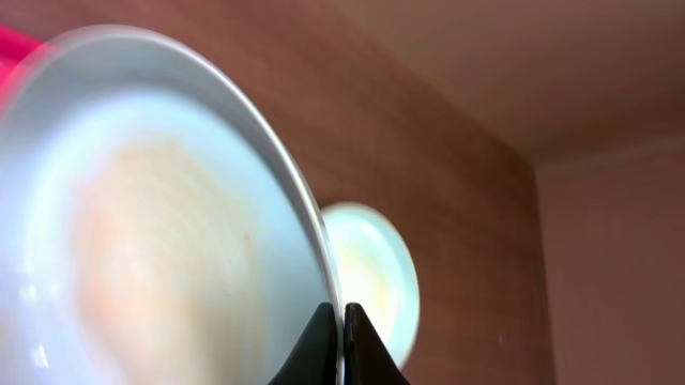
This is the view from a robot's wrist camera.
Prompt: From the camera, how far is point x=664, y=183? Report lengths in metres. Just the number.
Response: 0.628

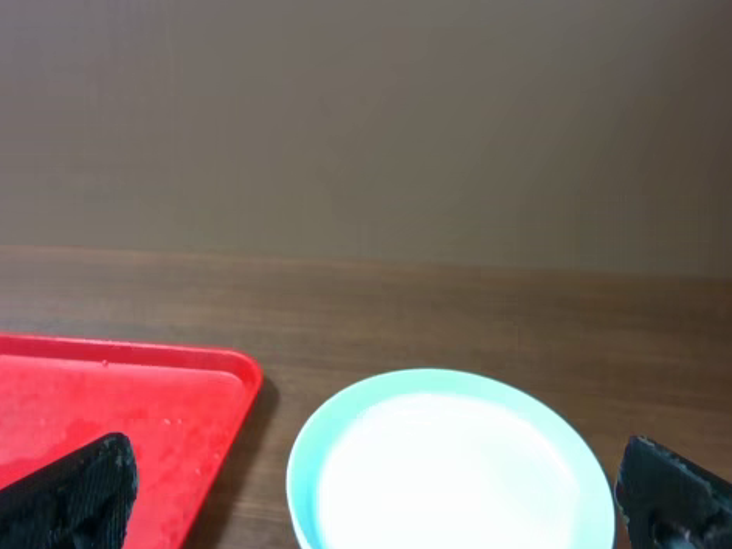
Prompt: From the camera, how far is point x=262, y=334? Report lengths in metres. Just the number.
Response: 0.476

